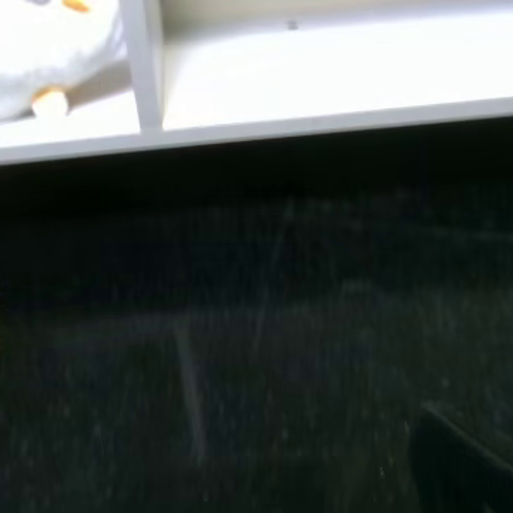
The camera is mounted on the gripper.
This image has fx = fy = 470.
Q: Gripper stays still; the white duck @ (14,50) moves. Left or right in the image to align?
[A] left
[B] right
A: [B]
Q: Which vertical direction in image space increases the gripper's clearance from the white duck @ (14,50)?
[A] down
[B] up
A: [A]
